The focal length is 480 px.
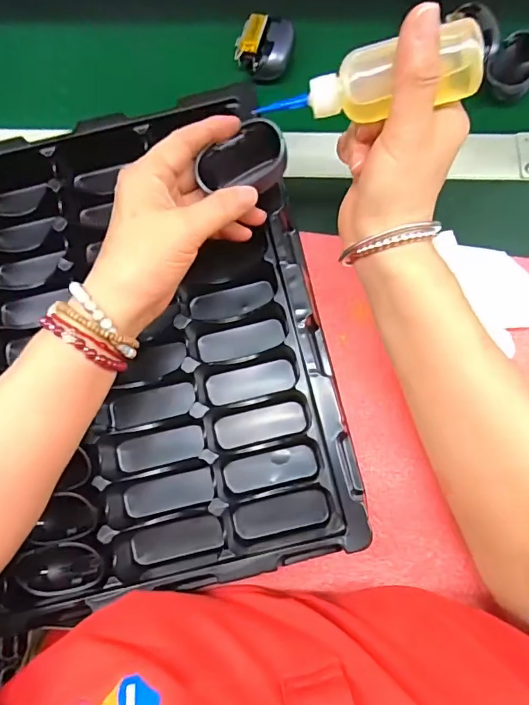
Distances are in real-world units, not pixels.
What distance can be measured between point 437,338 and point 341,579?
0.172 metres

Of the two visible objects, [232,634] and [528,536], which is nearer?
[232,634]

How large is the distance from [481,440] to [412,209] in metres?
0.136

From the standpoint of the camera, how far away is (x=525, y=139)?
1.215 feet

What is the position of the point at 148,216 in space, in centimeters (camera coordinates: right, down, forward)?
(-6.5, -7.6, 26.6)

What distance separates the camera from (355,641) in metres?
0.224

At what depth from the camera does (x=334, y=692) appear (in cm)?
20.3

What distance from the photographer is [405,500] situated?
1.073 ft

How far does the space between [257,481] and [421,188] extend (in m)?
0.213

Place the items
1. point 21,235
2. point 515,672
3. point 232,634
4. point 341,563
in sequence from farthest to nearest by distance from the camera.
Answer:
point 21,235 → point 341,563 → point 232,634 → point 515,672

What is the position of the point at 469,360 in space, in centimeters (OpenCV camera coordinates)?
(11.3, 0.4, 26.2)

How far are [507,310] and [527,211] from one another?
0.312 ft

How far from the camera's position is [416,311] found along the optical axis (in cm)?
26.9

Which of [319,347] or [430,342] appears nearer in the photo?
[430,342]

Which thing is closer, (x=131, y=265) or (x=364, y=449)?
(x=131, y=265)

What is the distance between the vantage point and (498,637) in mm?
221

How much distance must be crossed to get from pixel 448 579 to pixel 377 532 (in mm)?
54

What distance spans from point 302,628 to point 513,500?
0.135m

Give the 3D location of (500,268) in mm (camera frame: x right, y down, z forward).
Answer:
(169, -60, 341)

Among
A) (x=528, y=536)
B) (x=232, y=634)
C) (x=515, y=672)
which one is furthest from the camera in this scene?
(x=528, y=536)

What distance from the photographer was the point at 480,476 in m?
0.278

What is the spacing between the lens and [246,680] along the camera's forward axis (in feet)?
0.680

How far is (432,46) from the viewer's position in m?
0.219
